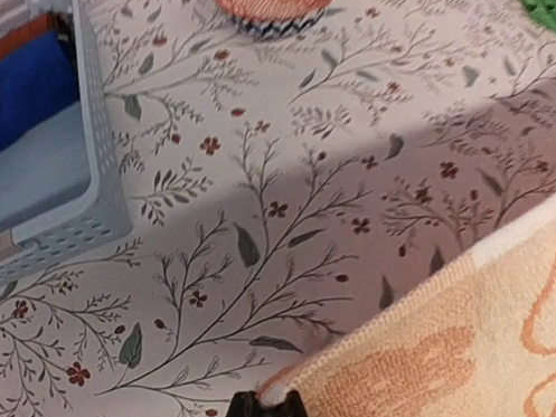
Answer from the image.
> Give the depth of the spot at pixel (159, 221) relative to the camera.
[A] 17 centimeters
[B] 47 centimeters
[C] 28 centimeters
C
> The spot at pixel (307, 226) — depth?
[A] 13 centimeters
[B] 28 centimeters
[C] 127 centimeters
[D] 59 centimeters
B
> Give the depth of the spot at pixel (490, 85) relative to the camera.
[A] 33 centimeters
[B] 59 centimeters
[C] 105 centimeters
A
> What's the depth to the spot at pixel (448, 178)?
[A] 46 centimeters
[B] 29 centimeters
B
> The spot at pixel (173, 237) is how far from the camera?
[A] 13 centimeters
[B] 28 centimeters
B
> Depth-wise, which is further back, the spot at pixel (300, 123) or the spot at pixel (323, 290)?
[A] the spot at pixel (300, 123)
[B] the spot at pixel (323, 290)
A
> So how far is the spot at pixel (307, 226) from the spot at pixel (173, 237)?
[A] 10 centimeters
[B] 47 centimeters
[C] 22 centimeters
A
